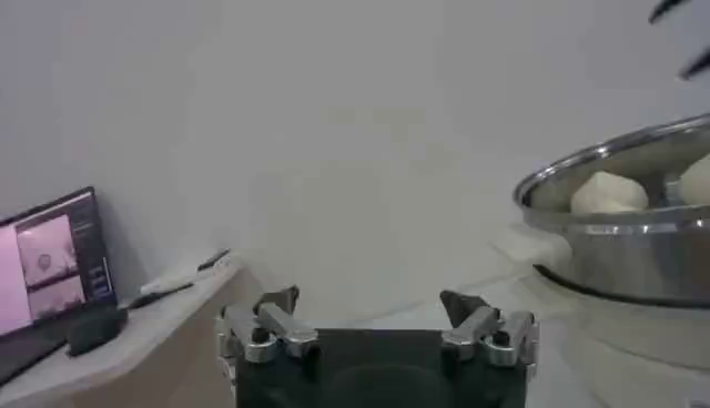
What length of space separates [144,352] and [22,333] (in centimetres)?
52.4

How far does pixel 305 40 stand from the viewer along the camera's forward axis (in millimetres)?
658

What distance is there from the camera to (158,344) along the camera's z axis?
46.9 cm

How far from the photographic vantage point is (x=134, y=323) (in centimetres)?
55.8

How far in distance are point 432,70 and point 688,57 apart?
39.0cm

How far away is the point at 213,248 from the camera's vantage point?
2.495 feet

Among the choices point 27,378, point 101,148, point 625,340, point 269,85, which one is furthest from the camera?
point 101,148

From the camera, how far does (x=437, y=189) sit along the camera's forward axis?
675 millimetres

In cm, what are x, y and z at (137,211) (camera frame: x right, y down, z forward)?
(-45.5, 1.4, 76.8)

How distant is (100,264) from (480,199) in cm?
75.6

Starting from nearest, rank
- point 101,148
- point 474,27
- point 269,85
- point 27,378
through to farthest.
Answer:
point 27,378 < point 474,27 < point 269,85 < point 101,148

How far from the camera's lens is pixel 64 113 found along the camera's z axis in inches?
29.61

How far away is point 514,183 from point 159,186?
697 millimetres

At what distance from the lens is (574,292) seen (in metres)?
0.318

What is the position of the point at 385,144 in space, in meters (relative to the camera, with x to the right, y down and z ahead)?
(0.061, -0.110, 0.673)

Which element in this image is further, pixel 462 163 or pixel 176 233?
pixel 176 233

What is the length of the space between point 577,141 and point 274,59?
55.4 cm

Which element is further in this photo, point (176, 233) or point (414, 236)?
point (176, 233)

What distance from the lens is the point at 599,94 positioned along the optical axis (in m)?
0.599

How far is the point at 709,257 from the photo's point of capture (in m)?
0.230

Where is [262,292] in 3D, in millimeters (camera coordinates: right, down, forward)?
(-188, 183, 763)

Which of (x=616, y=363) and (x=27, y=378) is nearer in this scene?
(x=616, y=363)

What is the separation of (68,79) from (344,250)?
660mm
